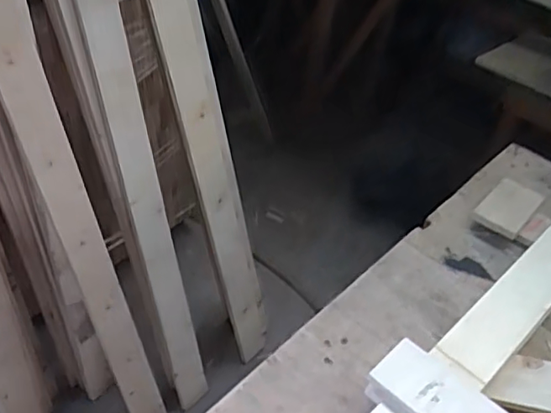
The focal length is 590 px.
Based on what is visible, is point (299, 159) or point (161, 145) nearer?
point (161, 145)

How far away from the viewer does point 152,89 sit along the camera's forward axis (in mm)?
1295

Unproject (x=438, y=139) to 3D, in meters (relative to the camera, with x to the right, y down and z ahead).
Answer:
(0.480, -0.197, 1.740)

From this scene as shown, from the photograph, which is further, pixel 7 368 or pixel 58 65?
pixel 7 368

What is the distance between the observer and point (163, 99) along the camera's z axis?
4.337ft

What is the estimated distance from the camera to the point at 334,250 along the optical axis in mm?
1758

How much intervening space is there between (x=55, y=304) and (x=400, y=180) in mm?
1034

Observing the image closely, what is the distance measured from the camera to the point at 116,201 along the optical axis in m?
1.111

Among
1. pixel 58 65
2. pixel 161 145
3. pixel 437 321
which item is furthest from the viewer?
pixel 161 145

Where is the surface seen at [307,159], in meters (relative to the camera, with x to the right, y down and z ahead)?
(0.103, -0.152, 1.888)

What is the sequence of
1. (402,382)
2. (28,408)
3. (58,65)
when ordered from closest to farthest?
(402,382) < (58,65) < (28,408)

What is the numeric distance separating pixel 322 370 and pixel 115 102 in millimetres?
563

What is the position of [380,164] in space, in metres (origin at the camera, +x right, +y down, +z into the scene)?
(0.317, -0.126, 1.790)

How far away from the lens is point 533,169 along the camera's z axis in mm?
1038

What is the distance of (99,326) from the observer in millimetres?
1080

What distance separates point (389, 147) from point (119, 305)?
40.90 inches

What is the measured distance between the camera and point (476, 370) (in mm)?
673

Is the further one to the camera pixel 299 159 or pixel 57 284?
pixel 299 159

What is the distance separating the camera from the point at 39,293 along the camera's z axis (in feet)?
3.800

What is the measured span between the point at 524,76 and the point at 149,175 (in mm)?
944

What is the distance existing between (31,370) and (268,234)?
2.541 ft

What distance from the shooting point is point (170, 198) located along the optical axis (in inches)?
59.77

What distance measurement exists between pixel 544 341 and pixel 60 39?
0.822 m
